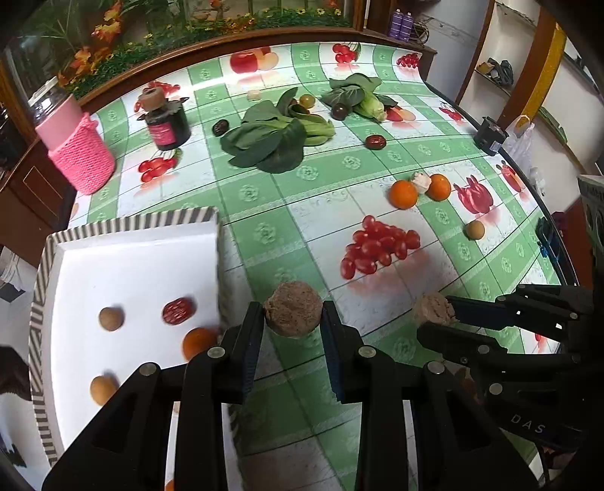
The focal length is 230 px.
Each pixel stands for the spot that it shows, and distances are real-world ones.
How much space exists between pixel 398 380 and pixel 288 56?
1.616 ft

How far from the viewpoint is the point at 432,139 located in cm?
29.9

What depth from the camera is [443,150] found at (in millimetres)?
289

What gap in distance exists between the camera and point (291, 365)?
0.536ft

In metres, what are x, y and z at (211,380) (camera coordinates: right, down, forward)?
(-0.026, 0.043, 0.064)

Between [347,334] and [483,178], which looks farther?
[483,178]

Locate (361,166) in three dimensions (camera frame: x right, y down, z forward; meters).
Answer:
(0.085, -0.097, 0.257)

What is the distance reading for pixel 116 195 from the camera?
0.241 metres

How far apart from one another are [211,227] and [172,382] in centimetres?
15.5

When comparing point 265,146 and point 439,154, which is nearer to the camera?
point 265,146

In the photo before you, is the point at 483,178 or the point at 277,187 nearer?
the point at 277,187

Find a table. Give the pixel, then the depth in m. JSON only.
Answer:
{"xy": [302, 234], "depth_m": 0.214}

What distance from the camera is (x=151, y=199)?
0.234 metres

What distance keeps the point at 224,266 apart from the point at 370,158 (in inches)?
8.43

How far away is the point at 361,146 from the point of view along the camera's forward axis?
0.905 ft

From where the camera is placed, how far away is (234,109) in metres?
0.319

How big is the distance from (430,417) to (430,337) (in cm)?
8.3

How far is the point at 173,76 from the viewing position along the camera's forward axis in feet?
0.955

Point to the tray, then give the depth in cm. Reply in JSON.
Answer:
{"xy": [128, 226], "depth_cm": 18.0}
